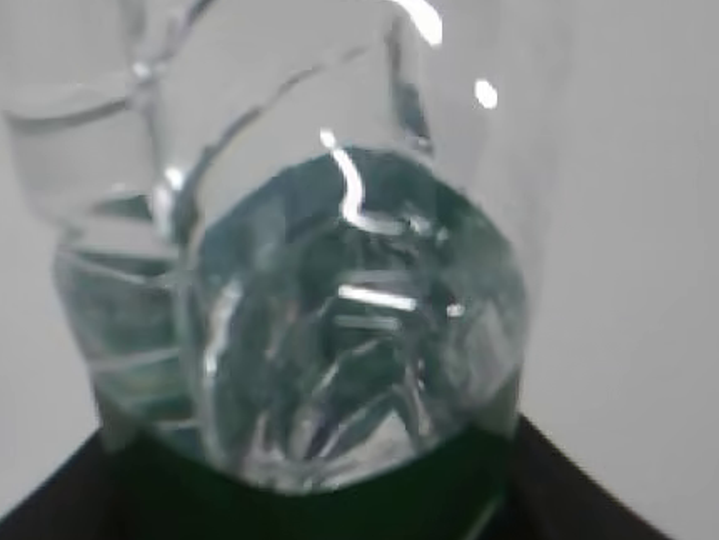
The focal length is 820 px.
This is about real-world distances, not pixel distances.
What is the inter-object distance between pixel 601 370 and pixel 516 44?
21.1 centimetres

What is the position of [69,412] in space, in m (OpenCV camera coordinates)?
(-0.118, 0.058, 0.332)

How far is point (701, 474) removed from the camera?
0.469 metres

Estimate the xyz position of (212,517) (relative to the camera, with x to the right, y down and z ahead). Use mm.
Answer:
(-14, 24, 78)

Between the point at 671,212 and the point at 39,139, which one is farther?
the point at 671,212

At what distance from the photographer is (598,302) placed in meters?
0.482

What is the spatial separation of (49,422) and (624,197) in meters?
0.325

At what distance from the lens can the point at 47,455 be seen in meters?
0.321

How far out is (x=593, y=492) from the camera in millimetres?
89

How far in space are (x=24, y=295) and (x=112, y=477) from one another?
23.5cm

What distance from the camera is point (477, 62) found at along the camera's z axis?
0.357 m

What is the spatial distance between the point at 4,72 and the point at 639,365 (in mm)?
366

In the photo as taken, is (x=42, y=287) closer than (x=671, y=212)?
Yes

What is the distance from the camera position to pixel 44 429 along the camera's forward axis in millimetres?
318

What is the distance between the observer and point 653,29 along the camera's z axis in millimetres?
449

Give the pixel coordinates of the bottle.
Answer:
(297, 270)

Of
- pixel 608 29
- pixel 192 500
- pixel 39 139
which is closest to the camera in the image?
pixel 192 500

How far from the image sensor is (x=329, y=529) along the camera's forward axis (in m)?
0.077
